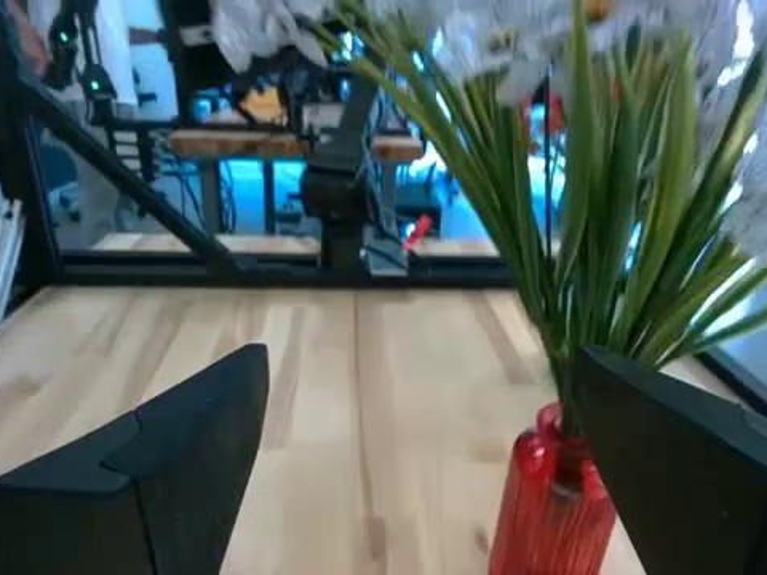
In which direction and by how much should the end effector translate sideways to align with the red vase?
Right: 6.3 cm.

How far ahead along the tool axis is the red vase from the TCP?
7.3 cm.

